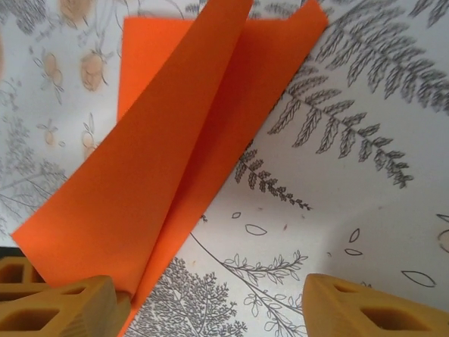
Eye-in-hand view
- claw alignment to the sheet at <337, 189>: Right 40 mm, up 28 mm
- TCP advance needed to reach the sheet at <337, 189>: 14 mm
